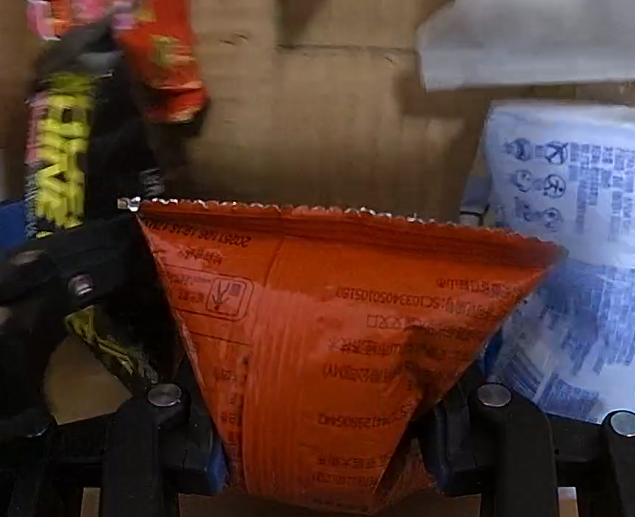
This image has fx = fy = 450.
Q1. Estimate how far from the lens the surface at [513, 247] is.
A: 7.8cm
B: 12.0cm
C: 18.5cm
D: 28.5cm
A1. A

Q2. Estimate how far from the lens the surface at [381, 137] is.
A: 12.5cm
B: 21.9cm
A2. A

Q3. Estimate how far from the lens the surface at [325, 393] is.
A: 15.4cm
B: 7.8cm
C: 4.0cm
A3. B

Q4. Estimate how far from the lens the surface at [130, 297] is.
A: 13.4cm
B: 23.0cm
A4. A

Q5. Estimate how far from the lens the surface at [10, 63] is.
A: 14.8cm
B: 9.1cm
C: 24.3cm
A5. A

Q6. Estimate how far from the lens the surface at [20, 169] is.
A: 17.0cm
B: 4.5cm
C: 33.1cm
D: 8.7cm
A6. A

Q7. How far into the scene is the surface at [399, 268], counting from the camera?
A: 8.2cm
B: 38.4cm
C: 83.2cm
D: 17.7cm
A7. A

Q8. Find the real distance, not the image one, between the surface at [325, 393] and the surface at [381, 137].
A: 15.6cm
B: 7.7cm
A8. B

